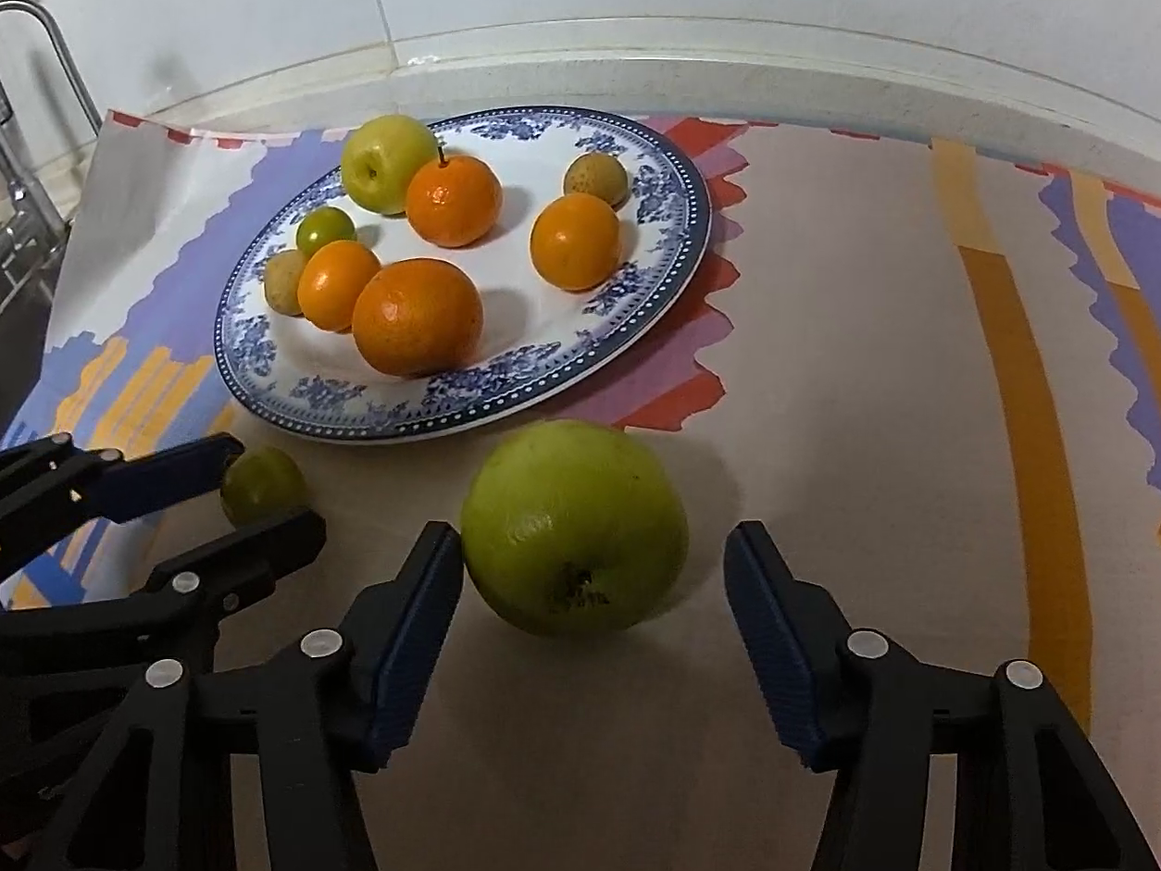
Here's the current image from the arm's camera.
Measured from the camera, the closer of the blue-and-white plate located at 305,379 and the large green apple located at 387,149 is the blue-and-white plate.
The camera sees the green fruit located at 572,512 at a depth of 105 millimeters.
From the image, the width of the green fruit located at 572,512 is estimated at 47 millimeters.
